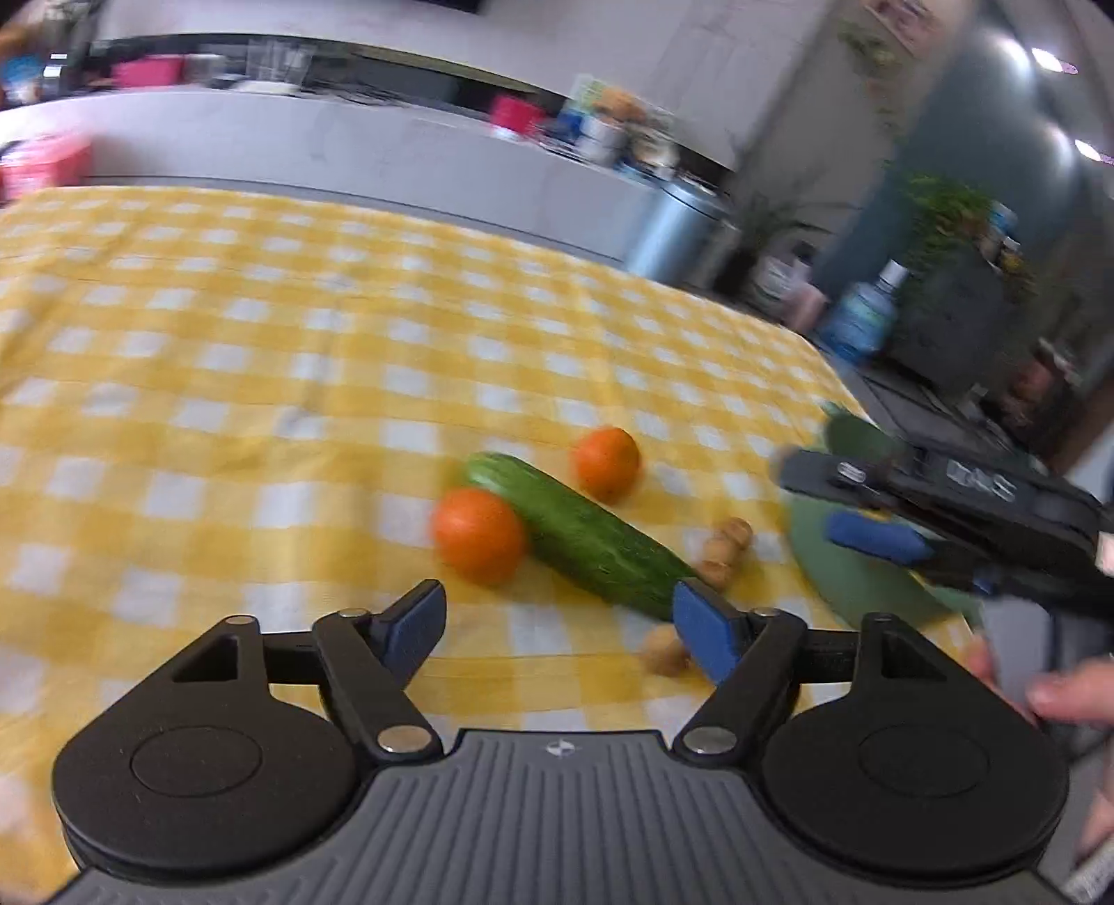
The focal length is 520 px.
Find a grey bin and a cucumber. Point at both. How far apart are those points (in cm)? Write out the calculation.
Grey bin: pixel (686, 211), depth ≈ 147.5 cm
Cucumber: pixel (593, 548), depth ≈ 24.6 cm
Offset across the image ≈ 92.3 cm
Depth offset = 147.5 - 24.6 = 122.9 cm
Straight-line distance = sqrt(offset across the image^2 + depth offset^2) = sqrt(92.3^2 + 122.9^2) = 153.7 cm
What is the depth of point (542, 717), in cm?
20.7
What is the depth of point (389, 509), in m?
0.25
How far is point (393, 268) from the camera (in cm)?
40.5
